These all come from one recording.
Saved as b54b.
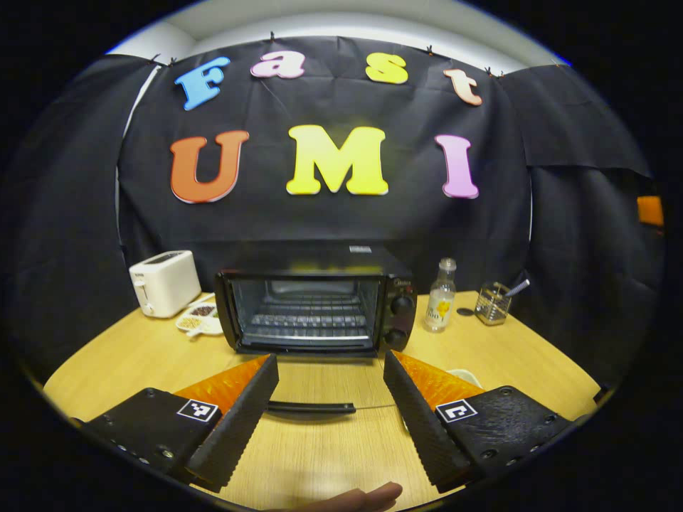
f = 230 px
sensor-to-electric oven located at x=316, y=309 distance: 501 mm
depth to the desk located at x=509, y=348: 361 mm
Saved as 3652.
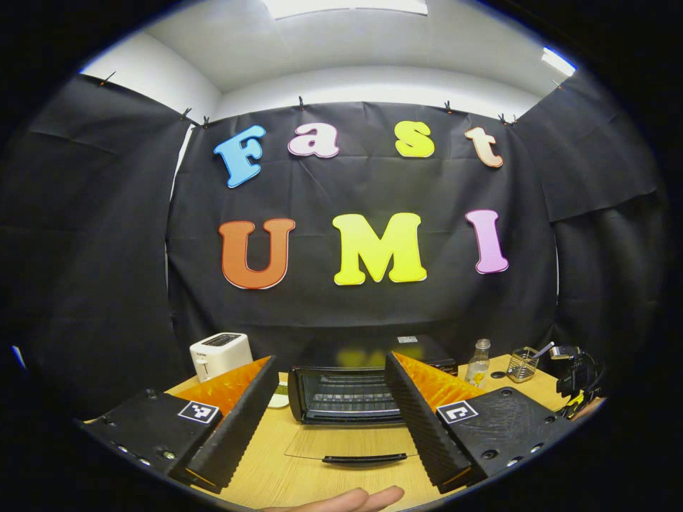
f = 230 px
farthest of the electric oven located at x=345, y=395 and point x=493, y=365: point x=493, y=365
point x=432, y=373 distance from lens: 104 mm
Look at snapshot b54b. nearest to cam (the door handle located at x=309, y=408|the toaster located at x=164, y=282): the door handle
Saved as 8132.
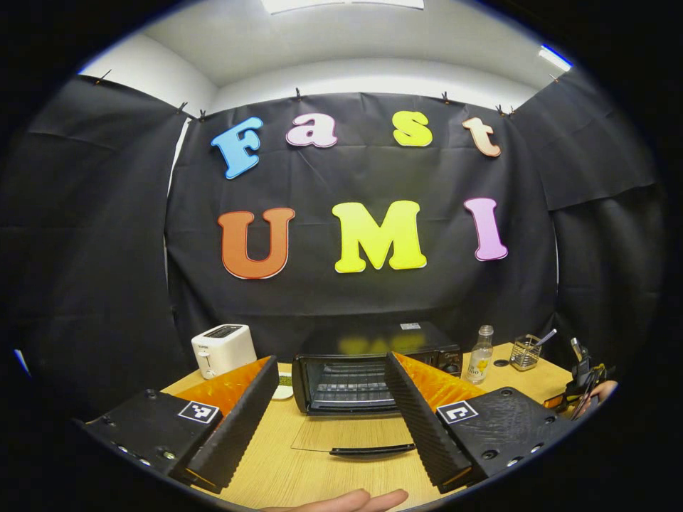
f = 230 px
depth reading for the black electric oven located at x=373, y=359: 359 mm
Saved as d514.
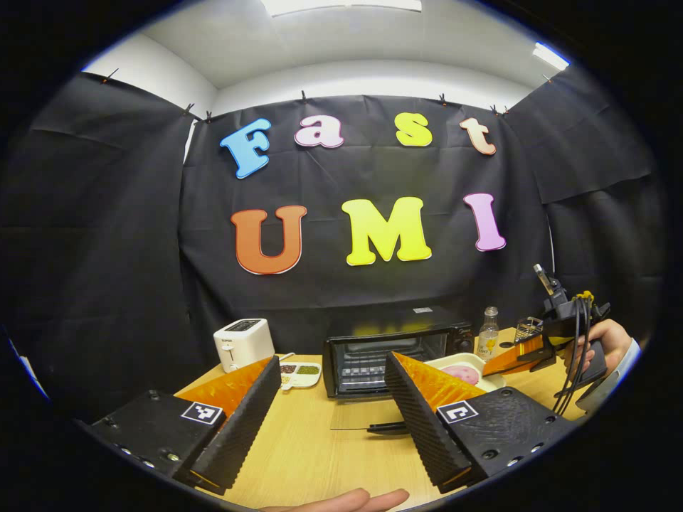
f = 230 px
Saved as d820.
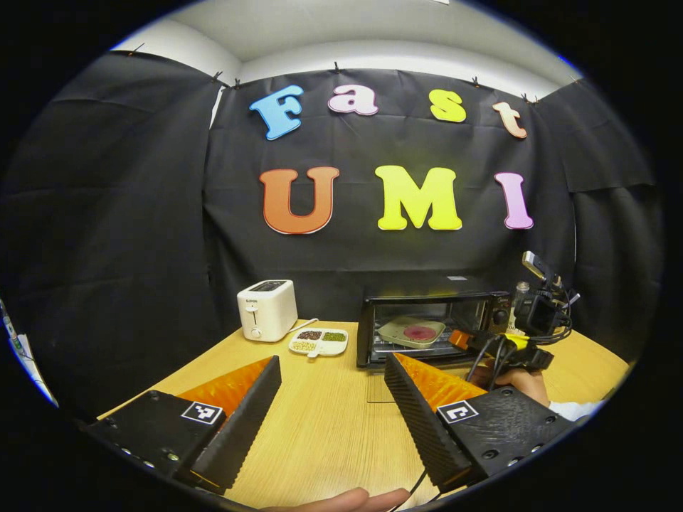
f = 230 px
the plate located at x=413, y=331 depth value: 506 mm
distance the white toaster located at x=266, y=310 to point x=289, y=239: 360 mm
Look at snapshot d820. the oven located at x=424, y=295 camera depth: 420 mm
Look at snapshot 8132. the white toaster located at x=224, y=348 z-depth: 501 mm
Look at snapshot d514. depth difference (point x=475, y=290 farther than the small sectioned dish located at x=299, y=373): 268 mm
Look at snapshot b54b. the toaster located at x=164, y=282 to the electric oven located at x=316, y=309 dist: 399 mm
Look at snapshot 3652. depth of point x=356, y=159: 858 mm
